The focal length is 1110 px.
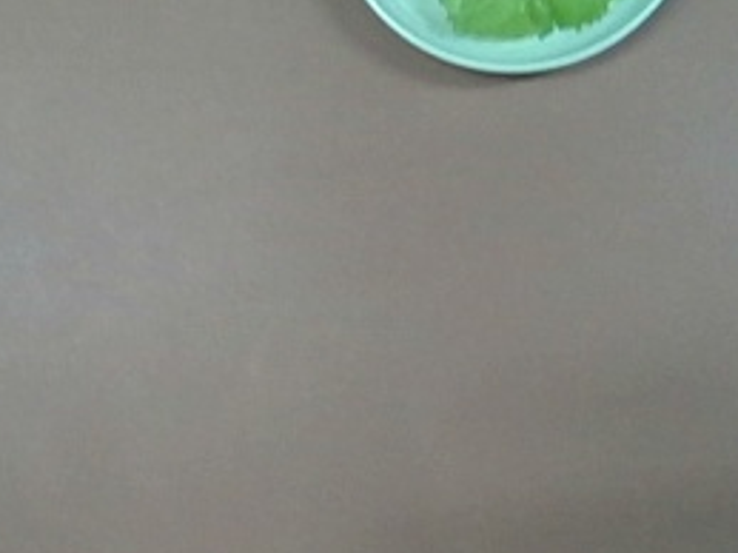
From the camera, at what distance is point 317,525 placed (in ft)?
2.043

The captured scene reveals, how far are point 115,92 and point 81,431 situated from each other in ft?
0.636

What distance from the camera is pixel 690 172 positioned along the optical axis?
630 millimetres

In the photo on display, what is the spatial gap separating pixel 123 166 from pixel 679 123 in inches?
12.18

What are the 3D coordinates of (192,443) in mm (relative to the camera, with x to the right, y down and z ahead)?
(-102, 96, 623)

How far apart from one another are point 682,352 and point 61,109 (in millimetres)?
374

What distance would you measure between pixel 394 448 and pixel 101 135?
0.243 m

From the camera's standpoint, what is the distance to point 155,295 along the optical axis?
0.624 metres

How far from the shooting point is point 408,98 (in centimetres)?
62.8

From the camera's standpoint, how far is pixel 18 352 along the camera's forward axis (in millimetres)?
622

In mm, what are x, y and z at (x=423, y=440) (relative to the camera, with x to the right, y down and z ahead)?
(30, 93, 624)

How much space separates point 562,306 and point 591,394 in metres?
0.052

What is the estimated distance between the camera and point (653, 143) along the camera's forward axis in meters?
0.630

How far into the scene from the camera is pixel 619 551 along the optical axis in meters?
0.625

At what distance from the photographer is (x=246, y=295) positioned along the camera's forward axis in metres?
0.625

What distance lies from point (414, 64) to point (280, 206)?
10.8 centimetres

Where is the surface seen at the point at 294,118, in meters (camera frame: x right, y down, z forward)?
(-0.042, -0.088, 0.627)

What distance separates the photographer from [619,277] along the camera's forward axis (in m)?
0.628
